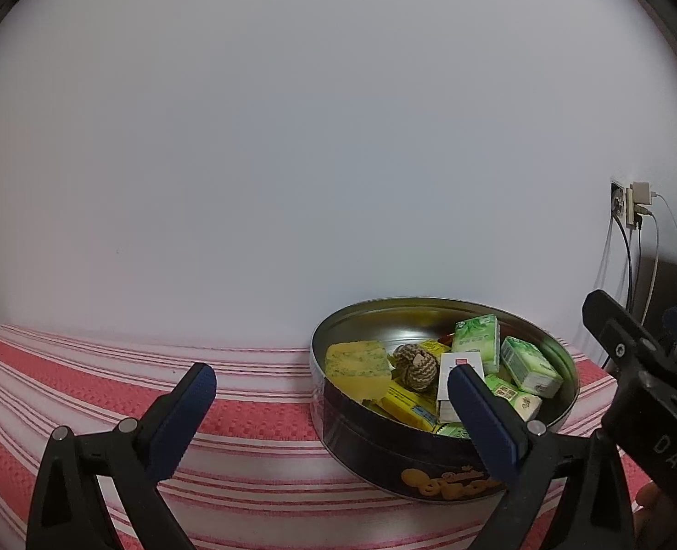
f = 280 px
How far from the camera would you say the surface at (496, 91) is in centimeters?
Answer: 27.5
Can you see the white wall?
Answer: Yes.
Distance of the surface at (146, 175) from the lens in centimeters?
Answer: 25.5
